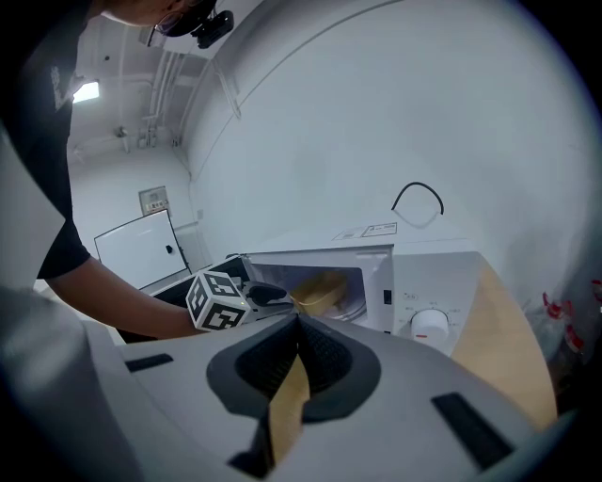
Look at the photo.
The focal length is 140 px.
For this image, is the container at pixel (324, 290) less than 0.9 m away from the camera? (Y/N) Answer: Y
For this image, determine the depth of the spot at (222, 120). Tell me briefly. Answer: The spot at (222, 120) has a depth from the camera of 1.014 m.
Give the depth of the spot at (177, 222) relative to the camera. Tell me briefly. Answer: Measured from the camera, the spot at (177, 222) is 1.739 m away.
